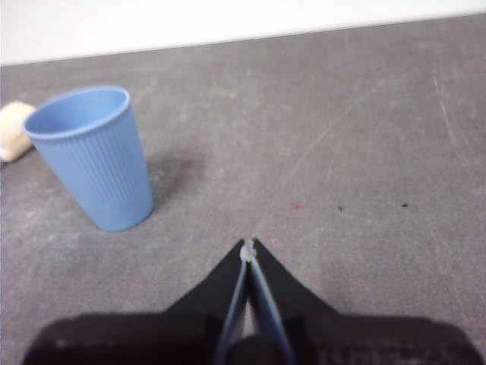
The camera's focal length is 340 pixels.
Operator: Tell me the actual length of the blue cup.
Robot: 12.4 cm
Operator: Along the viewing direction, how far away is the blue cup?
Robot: 24.1 cm
